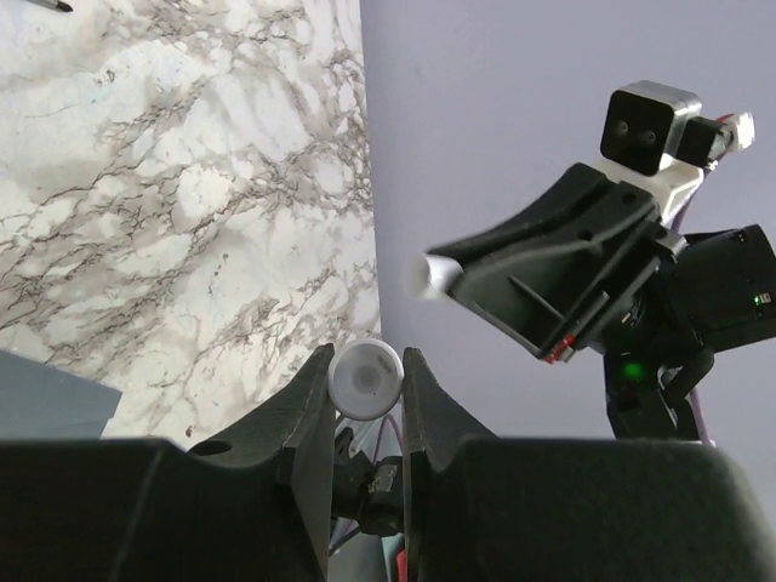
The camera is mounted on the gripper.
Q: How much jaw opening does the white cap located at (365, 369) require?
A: Around 1.8 cm.
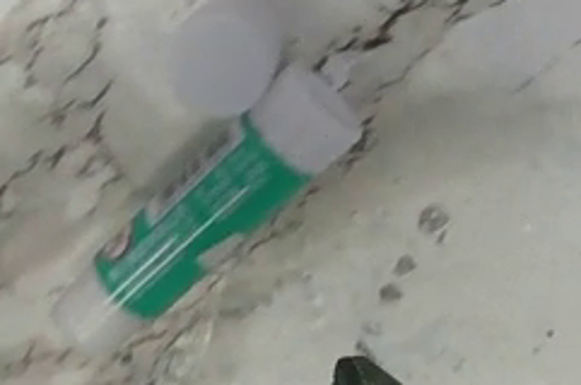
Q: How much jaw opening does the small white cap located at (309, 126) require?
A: Around 1.9 cm.
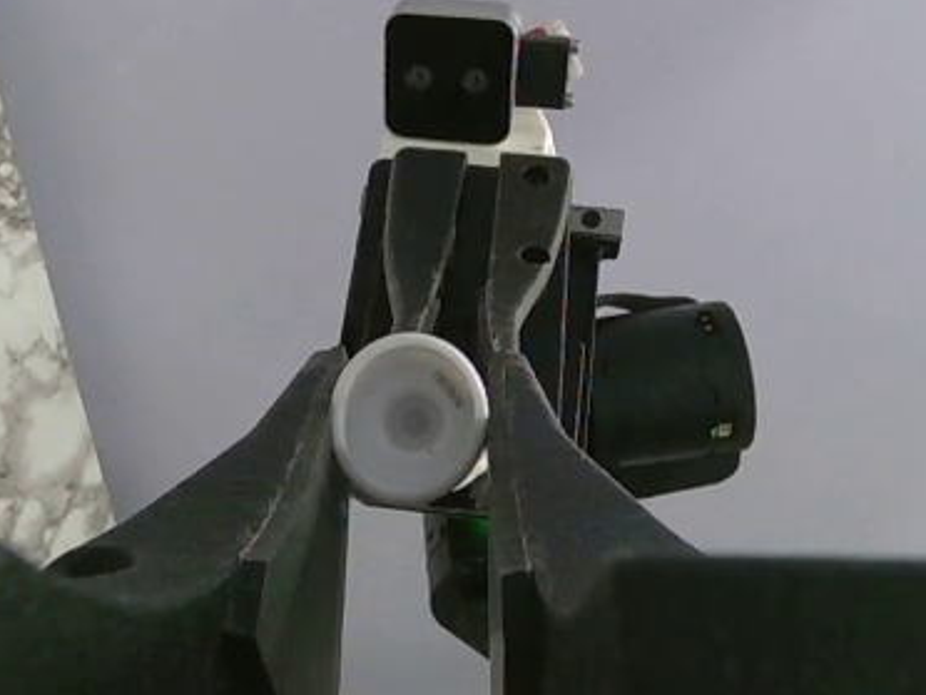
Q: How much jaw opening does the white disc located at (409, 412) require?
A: Around 1.8 cm.
